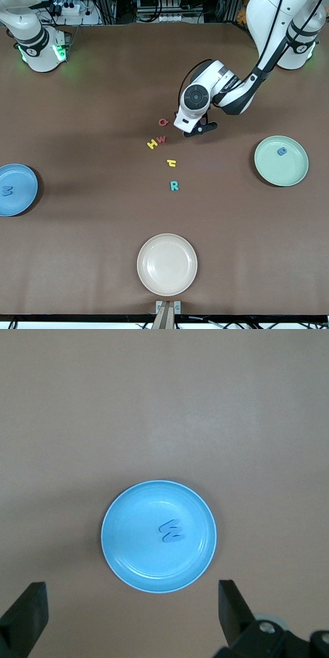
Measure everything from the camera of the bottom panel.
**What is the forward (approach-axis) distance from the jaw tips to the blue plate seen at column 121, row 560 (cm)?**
33.4 cm

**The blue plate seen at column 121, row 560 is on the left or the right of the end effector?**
Left

